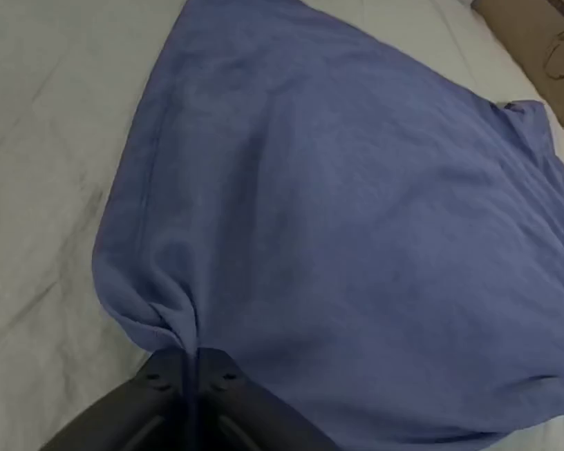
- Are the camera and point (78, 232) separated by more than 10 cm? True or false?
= true
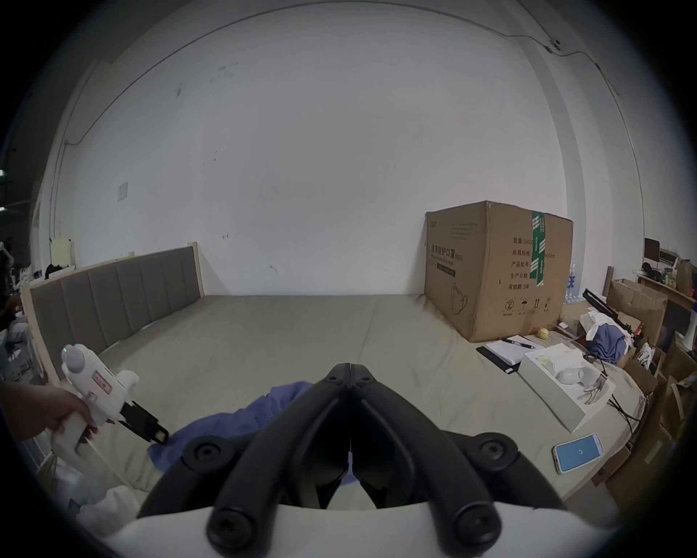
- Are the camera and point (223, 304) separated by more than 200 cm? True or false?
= false
